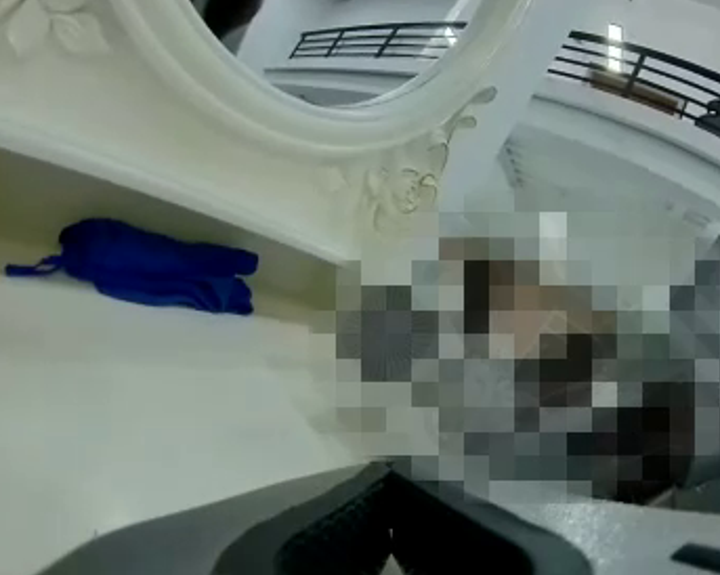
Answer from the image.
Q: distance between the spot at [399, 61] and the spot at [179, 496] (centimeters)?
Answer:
428.1
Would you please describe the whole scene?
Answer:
A dark gripper at the bottom edge points toward a pale, cream-coloured piece of furniture with carved floral decoration and a mirror. A bundled blue fabric item lies on its surface. Part of the right side is pixelated, and dark railings can be seen in the background.
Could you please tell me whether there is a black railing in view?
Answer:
Yes, there is.
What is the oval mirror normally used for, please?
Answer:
Seeing one's reflection.
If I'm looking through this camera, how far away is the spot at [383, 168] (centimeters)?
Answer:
39.8
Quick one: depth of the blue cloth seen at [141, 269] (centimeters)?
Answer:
20.6
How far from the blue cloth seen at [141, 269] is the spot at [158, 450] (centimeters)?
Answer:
13.7
